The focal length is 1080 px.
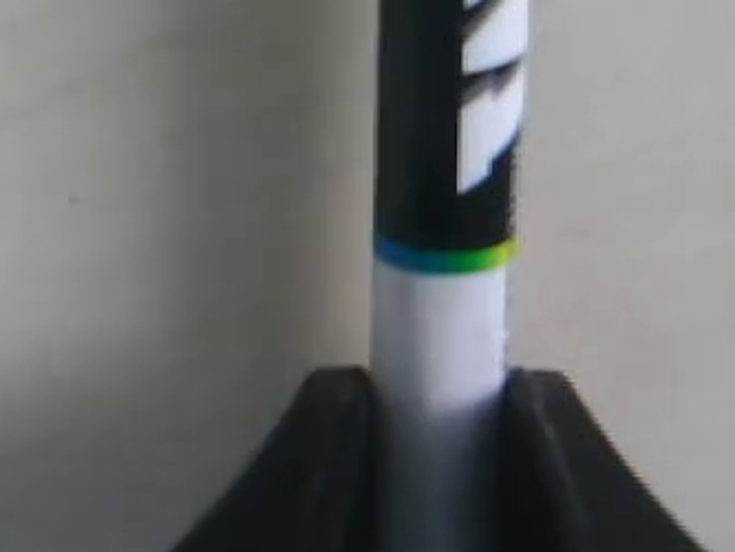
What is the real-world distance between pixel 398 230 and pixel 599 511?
0.030 meters

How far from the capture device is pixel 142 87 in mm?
121

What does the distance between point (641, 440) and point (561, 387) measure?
3.4 cm

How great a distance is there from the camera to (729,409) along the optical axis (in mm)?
140

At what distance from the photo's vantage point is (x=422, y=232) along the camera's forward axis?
100mm

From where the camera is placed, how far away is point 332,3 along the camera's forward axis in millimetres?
118

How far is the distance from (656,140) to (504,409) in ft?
0.129

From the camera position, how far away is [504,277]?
0.105 m

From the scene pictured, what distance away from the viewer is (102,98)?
12.1cm

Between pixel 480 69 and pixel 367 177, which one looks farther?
pixel 367 177

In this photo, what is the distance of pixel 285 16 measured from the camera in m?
0.118

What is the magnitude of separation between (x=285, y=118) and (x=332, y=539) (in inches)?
2.10

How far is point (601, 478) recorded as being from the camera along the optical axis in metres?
0.093

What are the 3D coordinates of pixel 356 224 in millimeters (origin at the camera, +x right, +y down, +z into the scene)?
(-1, -6, 128)

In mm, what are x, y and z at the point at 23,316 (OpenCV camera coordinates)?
(-40, 4, 131)

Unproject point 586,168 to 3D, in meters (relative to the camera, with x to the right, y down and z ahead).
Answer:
(0.026, -0.013, 0.126)

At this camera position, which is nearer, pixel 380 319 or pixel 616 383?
pixel 380 319

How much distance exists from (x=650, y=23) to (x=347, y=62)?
0.114ft

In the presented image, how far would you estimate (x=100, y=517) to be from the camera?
0.143 meters
